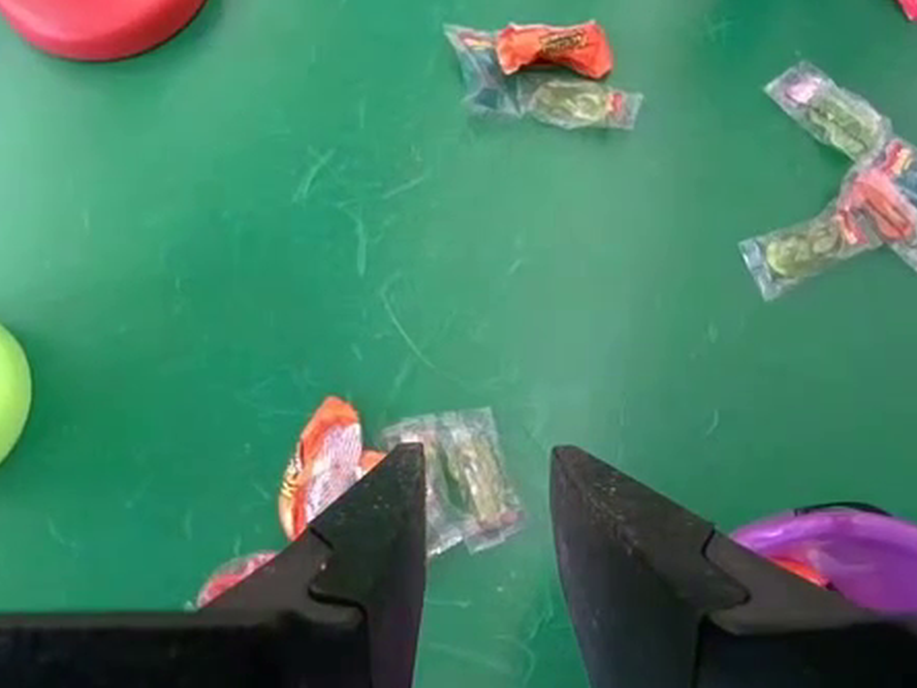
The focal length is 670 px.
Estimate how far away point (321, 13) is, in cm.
44.1
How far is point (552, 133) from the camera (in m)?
0.42
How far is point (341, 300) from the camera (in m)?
0.40
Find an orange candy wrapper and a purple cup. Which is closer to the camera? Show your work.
Orange candy wrapper: pixel (573, 48), depth ≈ 41.5 cm
Purple cup: pixel (899, 569), depth ≈ 24.6 cm
Compare the depths: 24.6 < 41.5
Closer: purple cup
